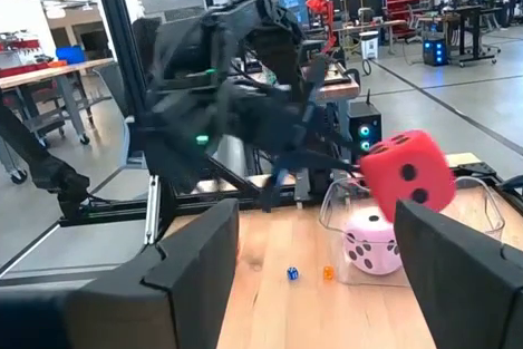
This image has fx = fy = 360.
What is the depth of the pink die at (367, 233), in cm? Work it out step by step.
True span ≈ 10.5 cm
Endpoints: (362, 209), (377, 275)
Span in the image = √((377 − 362)² + (275 − 209)²) = 68 px
Depth = focal length × true span ÷ span in the image = 360 × 10.5 ÷ 68 = 55.6 cm
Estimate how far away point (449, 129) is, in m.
3.383
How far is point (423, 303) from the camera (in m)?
0.090
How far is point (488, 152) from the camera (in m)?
2.857
